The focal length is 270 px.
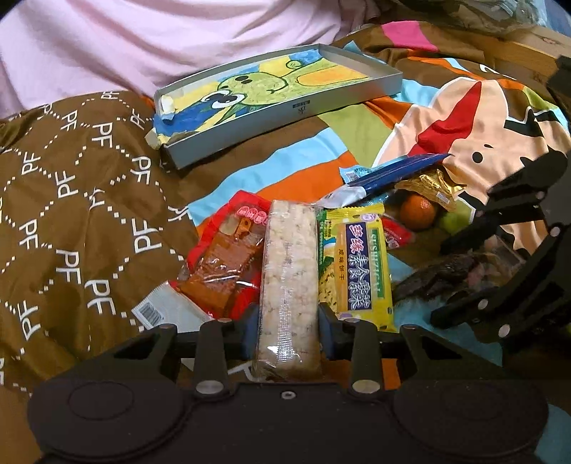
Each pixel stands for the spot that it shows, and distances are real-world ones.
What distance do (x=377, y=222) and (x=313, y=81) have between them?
1.044 ft

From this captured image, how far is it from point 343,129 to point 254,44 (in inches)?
12.58

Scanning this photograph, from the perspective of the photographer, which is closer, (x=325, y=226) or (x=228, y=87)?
(x=325, y=226)

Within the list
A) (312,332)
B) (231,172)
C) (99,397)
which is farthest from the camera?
(231,172)

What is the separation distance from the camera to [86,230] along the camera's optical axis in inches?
7.47

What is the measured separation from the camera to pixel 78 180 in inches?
8.52

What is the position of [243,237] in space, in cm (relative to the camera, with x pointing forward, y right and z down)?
(21.1, -3.6, -0.7)

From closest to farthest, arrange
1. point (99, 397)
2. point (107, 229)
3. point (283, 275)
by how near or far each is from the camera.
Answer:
point (99, 397) < point (283, 275) < point (107, 229)

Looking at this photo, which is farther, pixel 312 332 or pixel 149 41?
pixel 149 41

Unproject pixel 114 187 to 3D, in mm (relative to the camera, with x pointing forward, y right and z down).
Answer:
(221, -174, -58)

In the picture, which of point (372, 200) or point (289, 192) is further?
point (289, 192)

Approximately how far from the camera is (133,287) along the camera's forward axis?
0.189 m

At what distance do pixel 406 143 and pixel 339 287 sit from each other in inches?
9.21

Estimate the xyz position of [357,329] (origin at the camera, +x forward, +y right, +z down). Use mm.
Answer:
(98, 27, 32)

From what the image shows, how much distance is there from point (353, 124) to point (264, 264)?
243 millimetres

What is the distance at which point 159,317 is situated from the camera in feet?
0.548

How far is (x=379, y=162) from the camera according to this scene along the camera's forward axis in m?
0.300

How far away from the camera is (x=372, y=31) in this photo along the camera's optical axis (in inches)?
14.43

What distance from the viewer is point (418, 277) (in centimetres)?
17.5

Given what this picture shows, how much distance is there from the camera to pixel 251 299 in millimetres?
176

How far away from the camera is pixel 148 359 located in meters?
0.066

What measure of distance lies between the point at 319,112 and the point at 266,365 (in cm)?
30.5

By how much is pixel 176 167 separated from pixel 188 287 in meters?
0.176
